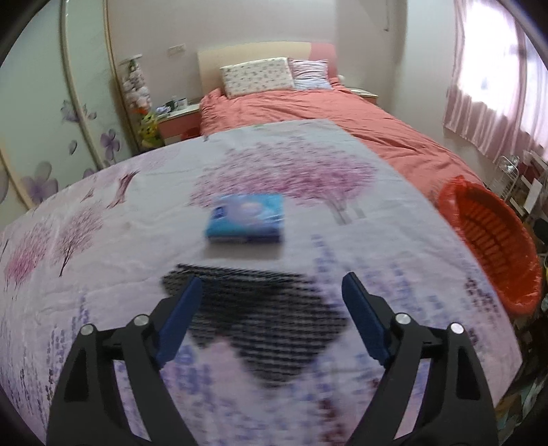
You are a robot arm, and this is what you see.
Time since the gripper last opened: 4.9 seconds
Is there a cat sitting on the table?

No, there is no cat on the table.

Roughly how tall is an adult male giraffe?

About 5 to 5.5 metres

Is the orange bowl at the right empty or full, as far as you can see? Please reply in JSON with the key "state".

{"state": "empty"}

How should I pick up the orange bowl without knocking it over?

Grip it gently by the rim and lift it straight up, keeping it level.

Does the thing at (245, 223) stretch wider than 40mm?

Yes.

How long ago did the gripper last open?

The gripper last opened 4.9 seconds ago.

